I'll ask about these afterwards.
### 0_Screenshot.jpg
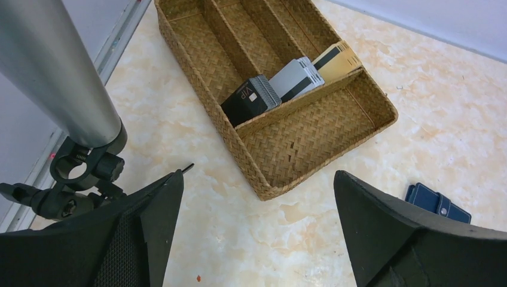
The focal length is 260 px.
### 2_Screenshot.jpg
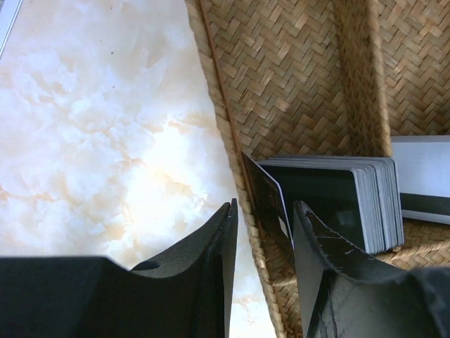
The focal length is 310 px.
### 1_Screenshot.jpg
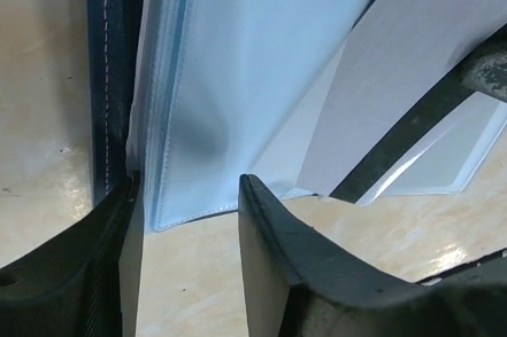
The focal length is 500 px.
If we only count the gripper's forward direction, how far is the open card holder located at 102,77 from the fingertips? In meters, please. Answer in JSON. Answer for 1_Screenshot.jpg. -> {"estimate_m": 0.009}
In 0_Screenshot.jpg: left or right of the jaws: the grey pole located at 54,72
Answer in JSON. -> {"estimate": "left"}
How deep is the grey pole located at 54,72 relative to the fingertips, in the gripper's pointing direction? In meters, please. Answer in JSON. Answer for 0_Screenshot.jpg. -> {"estimate_m": 0.017}
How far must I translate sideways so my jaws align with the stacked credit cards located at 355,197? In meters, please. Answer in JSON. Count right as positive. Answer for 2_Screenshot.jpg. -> {"right_m": 0.049}
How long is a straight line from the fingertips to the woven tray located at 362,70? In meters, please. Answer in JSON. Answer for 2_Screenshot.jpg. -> {"estimate_m": 0.096}
